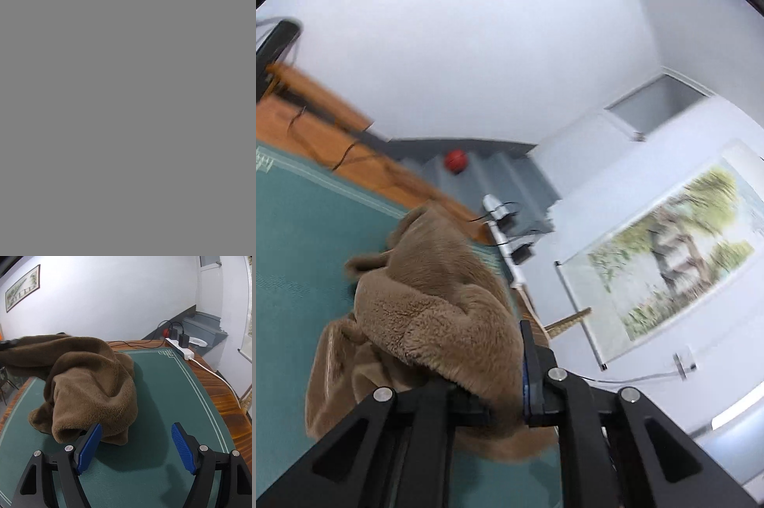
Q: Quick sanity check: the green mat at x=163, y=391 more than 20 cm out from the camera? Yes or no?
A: Yes.
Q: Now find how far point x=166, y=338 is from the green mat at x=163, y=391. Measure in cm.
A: 45.0 cm.
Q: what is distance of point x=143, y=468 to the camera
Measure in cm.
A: 17.1 cm.
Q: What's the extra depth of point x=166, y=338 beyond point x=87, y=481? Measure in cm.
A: 49.7 cm.
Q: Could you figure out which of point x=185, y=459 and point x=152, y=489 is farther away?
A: Point x=152, y=489.
